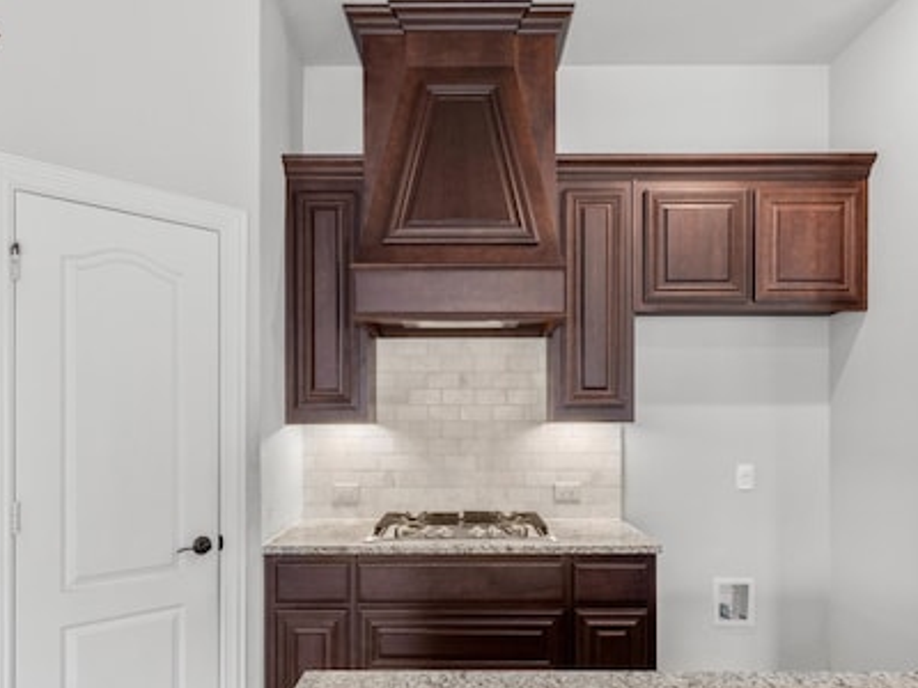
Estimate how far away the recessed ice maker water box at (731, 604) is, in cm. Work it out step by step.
Endpoints: (734, 577), (734, 625)
Real span: about 22.9 cm
Span in the image = 625 - 577 = 48 px
Focal length: about 700 px
Distance from the camera = focal length * real span / span in the image = 700 * 22.9 / 48 = 334.0 cm
